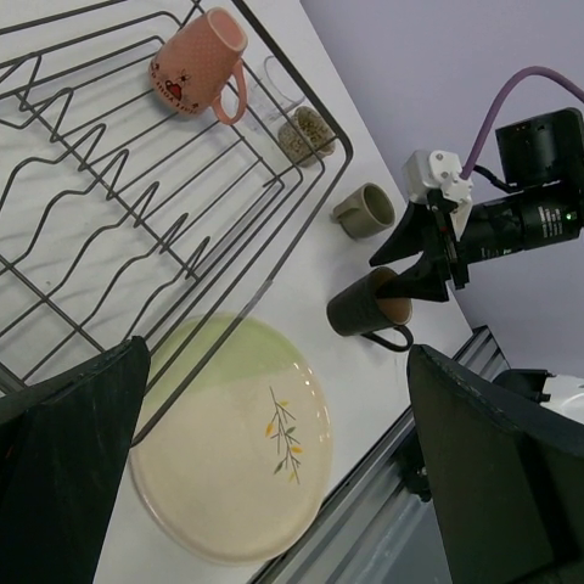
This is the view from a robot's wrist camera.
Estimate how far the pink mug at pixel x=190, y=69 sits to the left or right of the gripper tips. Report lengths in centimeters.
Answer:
It's 9.8 cm left.
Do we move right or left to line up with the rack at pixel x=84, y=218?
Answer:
Left.
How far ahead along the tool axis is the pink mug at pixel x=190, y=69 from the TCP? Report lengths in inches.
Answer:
14.3 in ahead.
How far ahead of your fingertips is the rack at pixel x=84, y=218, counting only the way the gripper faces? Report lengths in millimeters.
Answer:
The rack at pixel x=84, y=218: 214 mm.
